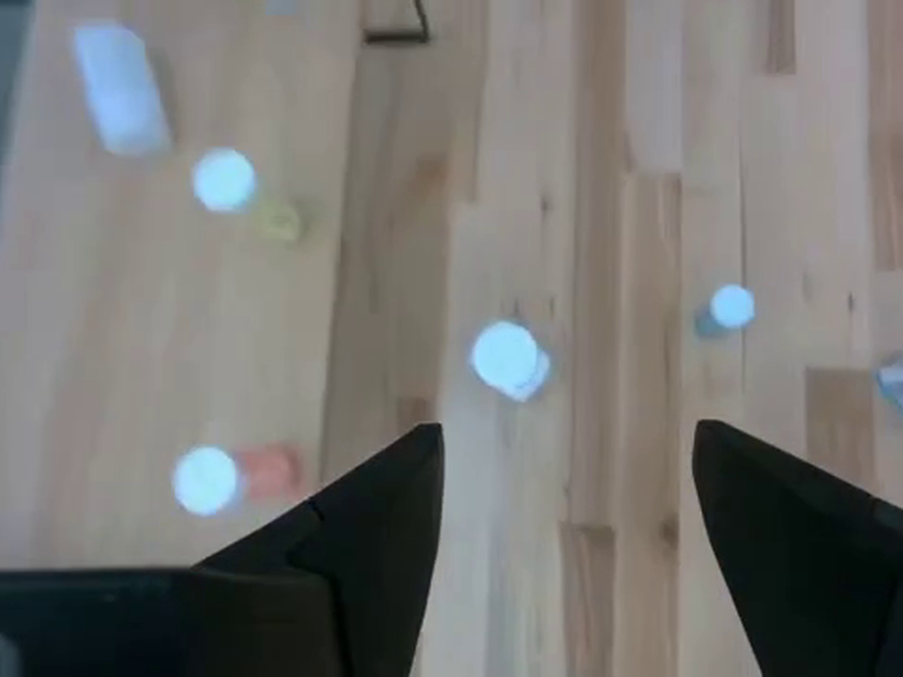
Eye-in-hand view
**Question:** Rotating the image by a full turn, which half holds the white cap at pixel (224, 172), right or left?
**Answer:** Left.

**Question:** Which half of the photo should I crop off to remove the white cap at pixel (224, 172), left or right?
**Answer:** Left.

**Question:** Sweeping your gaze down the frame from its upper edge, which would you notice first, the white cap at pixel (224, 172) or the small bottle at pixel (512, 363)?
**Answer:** The white cap.

